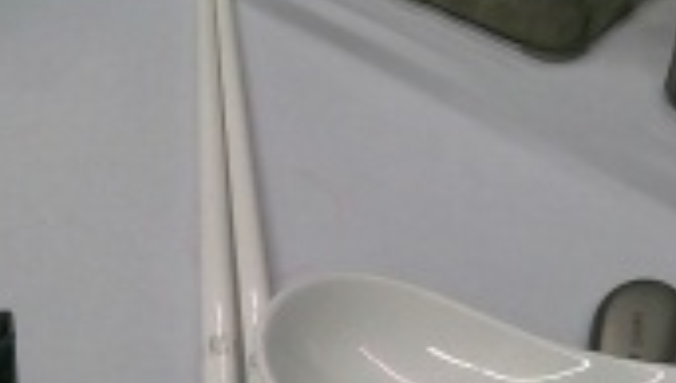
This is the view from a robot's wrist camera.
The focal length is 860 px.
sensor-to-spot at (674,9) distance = 26.6 cm
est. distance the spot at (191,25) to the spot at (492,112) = 10.7 cm
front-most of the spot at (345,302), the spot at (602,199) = the spot at (345,302)
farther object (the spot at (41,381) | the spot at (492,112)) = the spot at (492,112)
